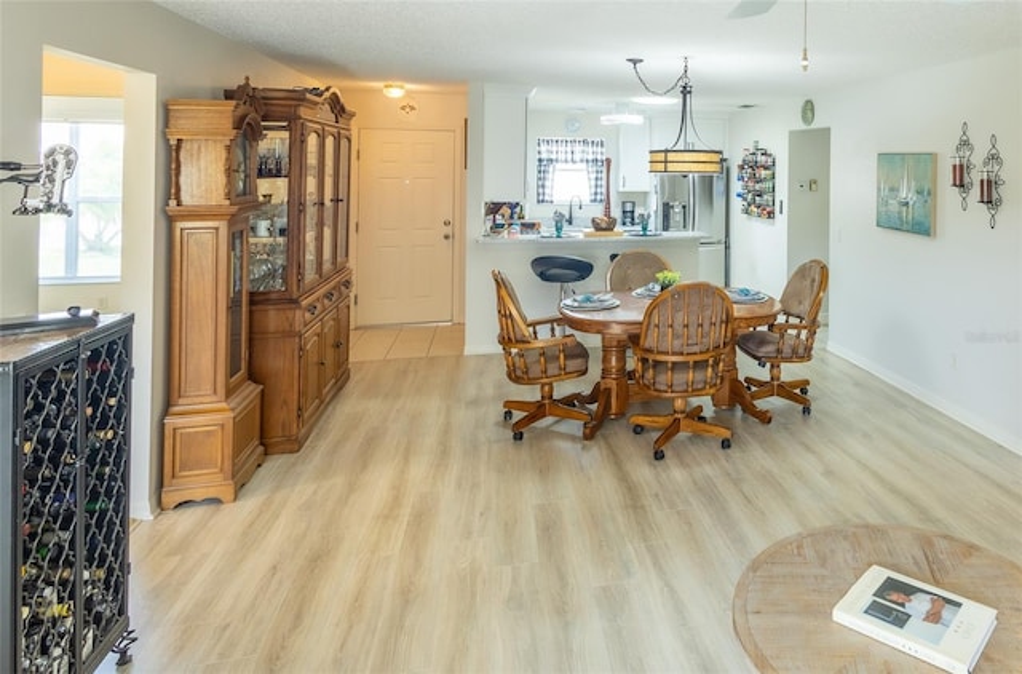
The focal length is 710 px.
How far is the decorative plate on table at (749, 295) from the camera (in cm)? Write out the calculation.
Edges: (728, 296), (768, 296)
Real size ~ 27.1 cm
Apparent size = 768 - 728 = 40 px
Depth = focal length * real size / apparent size = 710 * 27.1 / 40 = 481.0 cm
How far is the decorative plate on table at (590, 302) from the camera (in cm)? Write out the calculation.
Edges: (561, 301), (620, 302)
Real size ~ 38.7 cm
Apparent size = sqrt((620 - 561)**2 + (302 - 301)**2) = 59 px
Depth = focal length * real size / apparent size = 710 * 38.7 / 59 = 465.7 cm
